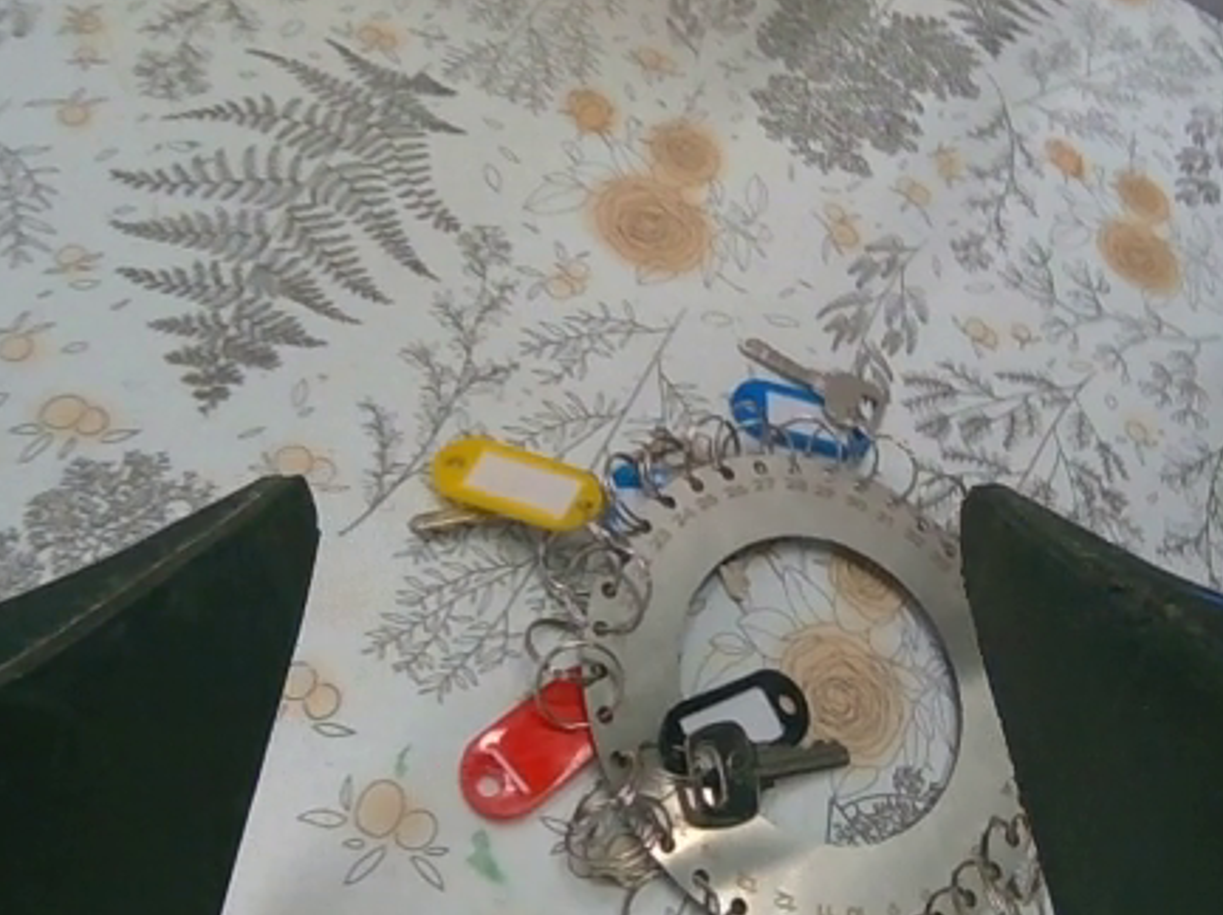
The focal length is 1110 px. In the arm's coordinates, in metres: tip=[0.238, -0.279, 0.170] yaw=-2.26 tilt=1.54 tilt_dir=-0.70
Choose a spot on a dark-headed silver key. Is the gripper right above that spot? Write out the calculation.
Dark-headed silver key: pixel (732, 769)
Going straight down, the gripper lands at: (449, 816)
Error right in the picture ≈ 0.069 m
Error up in the picture ≈ 0.015 m
Picture right, in the arm's axes = (cos(yaw), sin(yaw)) = (cos(-2.26), sin(-2.26)) = (-0.636, -0.772)
Picture up, in the arm's axes = (-sin(yaw), cos(yaw)) = (0.772, -0.636)
Move = error right · picture right + error up · picture up = 0.069 · (-0.636, -0.772) + 0.015 · (0.772, -0.636) = (-0.032, -0.063) m
Target = tip + move = (0.238, -0.279) + (-0.032, -0.063) = (0.206, -0.342) m
Length of the move = √((-0.032)² + (-0.063)²) = 0.071 m
Lined up (within 0.02 m)? 0.071 ≥ 0.02, so no
